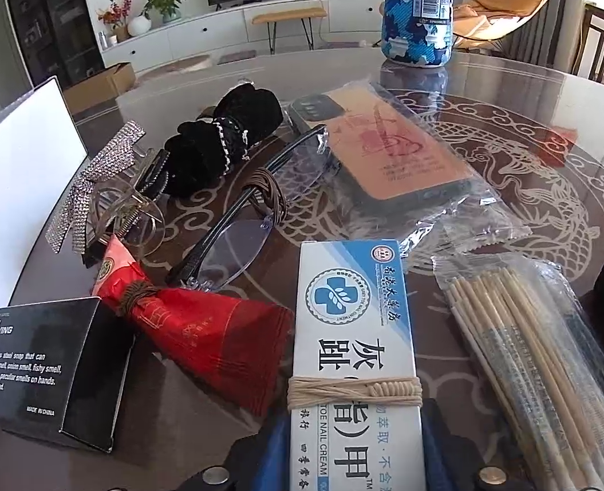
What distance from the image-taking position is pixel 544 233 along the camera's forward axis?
159 mm

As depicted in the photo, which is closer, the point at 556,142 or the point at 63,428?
the point at 63,428

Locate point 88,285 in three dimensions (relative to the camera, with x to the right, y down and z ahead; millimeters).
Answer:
(-133, 17, 190)

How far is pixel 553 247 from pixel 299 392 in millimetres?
150

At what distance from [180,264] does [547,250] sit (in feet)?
0.587

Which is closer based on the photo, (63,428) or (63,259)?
(63,428)

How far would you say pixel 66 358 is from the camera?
109 mm

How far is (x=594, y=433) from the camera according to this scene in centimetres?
7.4

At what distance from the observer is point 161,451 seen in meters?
0.113

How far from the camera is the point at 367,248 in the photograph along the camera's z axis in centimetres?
13.4

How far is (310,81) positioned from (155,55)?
2688 mm

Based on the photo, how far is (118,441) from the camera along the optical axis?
118 millimetres

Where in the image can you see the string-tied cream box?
(355,380)

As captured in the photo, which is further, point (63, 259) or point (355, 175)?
point (63, 259)

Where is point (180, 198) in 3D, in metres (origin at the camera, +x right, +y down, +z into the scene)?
(-0.083, -0.035, 0.232)

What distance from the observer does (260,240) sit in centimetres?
18.5

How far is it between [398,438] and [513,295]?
7.9 cm

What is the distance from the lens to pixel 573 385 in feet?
0.290
